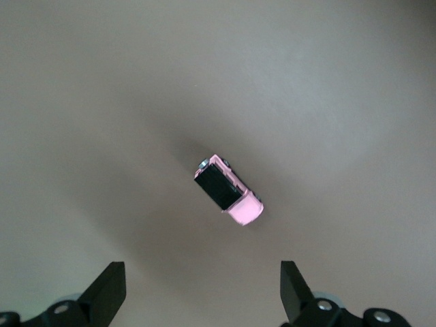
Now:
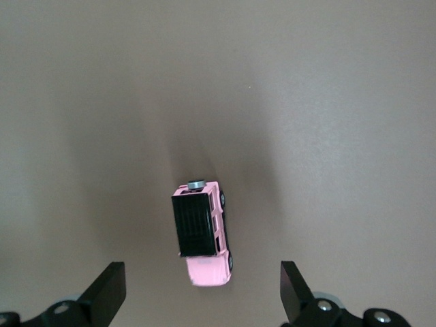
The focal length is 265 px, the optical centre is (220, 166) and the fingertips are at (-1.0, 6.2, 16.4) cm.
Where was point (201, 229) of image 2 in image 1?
[223, 186]
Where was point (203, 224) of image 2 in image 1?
[222, 182]
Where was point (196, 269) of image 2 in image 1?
[239, 214]
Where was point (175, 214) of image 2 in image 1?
[204, 189]
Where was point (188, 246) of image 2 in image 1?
[223, 202]
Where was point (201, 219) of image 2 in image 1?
[219, 180]
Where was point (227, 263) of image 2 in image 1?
[255, 197]
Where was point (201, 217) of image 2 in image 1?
[218, 179]
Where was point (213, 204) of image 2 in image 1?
[221, 167]
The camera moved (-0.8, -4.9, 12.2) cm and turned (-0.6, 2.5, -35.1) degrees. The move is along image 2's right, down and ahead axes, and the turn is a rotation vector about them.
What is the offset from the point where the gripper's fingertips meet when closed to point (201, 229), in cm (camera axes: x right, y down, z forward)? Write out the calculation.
In image 1: (223, 186)
Lens distortion: small
With the camera's turn undone = (223, 186) rotated by (0.6, -2.5, 35.1) degrees = (201, 178)
Disparity in y = 178 - 229 = -51 px
Pixels from centre = 178 - 166 = 12 px
Depth = (focal length * move down - pixels from centre * move ahead) / disparity = (265 * (-4.9) - 12 * 12.2) / (-51) = (-1298.5 - 146.4) / (-51) = -1444.9 / (-51) = 28.3 cm
Right of the camera = (x - centre x) * depth / focal length = (201 - 220) * 28.3 / 265 = -2.0 cm
Down from the camera = (y - centre y) * depth / focal length = (229 - 166) * 28.3 / 265 = 6.7 cm
From the fingertips = (right, down, depth) - fingertips = (-2.0, 6.7, 28.3) - (-1.0, 6.2, 16.4) = (-1.0, 0.5, 11.9) cm
Would closing now pinch that exact spot? no
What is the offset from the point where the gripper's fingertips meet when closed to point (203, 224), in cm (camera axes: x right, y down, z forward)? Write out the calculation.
In image 1: (222, 182)
Lens distortion: small
With the camera's turn undone = (222, 182) rotated by (0.6, -2.5, 35.1) degrees = (202, 174)
Disparity in y = 174 - 224 = -50 px
Pixels from centre = 174 - 166 = 8 px
Depth = (focal length * move down - pixels from centre * move ahead) / disparity = (265 * (-4.9) - 8 * 12.2) / (-50) = (-1298.5 - 97.6) / (-50) = -1396.1 / (-50) = 27.9 cm
Right of the camera = (x - centre x) * depth / focal length = (203 - 220) * 27.9 / 265 = -1.8 cm
Down from the camera = (y - centre y) * depth / focal length = (224 - 166) * 27.9 / 265 = 6.1 cm
From the fingertips = (right, down, depth) - fingertips = (-1.8, 6.1, 27.9) - (-1.0, 6.2, 16.4) = (-0.8, -0.1, 11.5) cm
Would closing now pinch that exact spot? no
